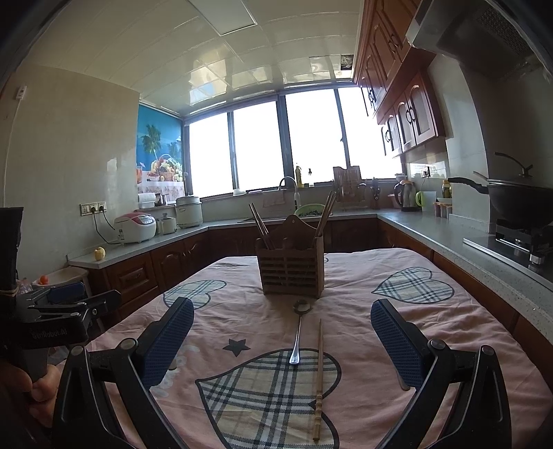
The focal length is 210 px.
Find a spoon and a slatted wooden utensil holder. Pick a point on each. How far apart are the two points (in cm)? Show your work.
Spoon: at (302, 306), depth ~ 41.0 cm
Slatted wooden utensil holder: at (292, 268), depth ~ 44.9 cm
Gap across the image ~ 7.3 cm
Depth gap = 44.9 - 41.0 = 3.9 cm
Straight-line distance = sqrt(gap across the image**2 + depth gap**2) = sqrt(7.3**2 + 3.9**2) = 8.3 cm
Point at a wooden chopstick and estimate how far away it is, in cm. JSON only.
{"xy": [319, 365], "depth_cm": 24.1}
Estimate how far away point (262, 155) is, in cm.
224.4
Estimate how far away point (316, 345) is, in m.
0.289
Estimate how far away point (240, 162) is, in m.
2.303
